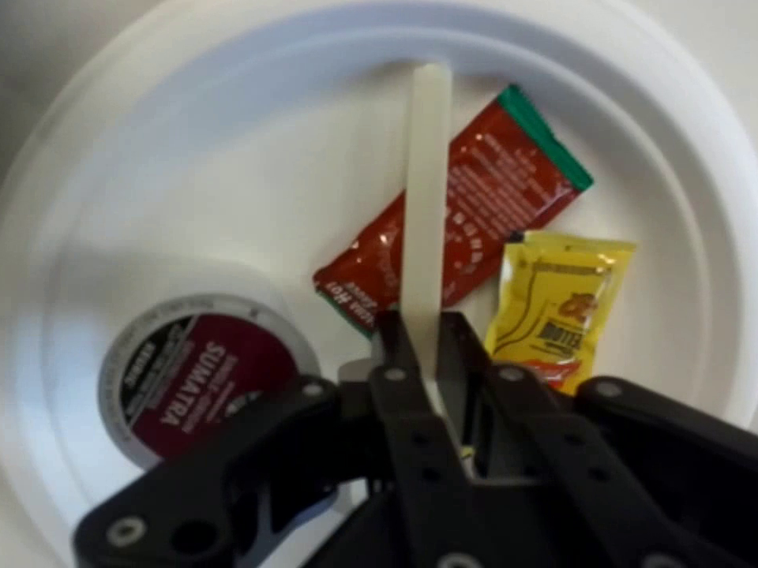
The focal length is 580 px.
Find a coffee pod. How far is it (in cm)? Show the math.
Position in the image: (205, 379)
Endpoints: (101, 418), (278, 315)
Span in the image = sqrt((278 - 101)^2 + (418 - 315)^2) = 205 px
Real span ≈ 4.7 cm
Depth = focal length * real span / span in the image = 580 * 4.7 / 205 = 13.3 cm
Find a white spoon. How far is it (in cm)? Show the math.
Position in the image: (429, 173)
Endpoints: (403, 238), (444, 239)
Span in the image = sqrt((444 - 403)^2 + (239 - 238)^2) = 41 px
Real span ≈ 1.1 cm
Depth = focal length * real span / span in the image = 580 * 1.1 / 41 = 15.6 cm
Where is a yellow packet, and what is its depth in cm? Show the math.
Position in the image: (564, 303)
Endpoints: (499, 283), (605, 321)
Span in the image = sqrt((605 - 499)^2 + (321 - 283)^2) = 113 px
Real span ≈ 3.2 cm
Depth = focal length * real span / span in the image = 580 * 3.2 / 113 = 16.4 cm
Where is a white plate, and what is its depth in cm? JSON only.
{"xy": [738, 237], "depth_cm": 16.4}
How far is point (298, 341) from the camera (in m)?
0.129
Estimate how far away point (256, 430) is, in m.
0.106
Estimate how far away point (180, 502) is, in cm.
8.9
